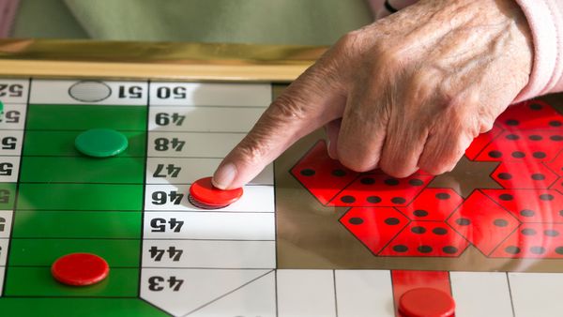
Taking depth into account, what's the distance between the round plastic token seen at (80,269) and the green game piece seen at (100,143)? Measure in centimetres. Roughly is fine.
That's roughly 7 centimetres.
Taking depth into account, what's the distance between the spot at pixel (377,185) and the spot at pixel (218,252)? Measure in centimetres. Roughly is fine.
That's roughly 8 centimetres.
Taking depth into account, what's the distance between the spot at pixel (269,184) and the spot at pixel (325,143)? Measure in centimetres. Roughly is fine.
That's roughly 4 centimetres.
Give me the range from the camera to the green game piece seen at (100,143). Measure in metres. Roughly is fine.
It's roughly 0.60 metres from the lens.
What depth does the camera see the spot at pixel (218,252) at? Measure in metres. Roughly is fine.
Around 0.56 metres.
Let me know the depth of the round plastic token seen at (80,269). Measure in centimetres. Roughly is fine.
About 54 centimetres.
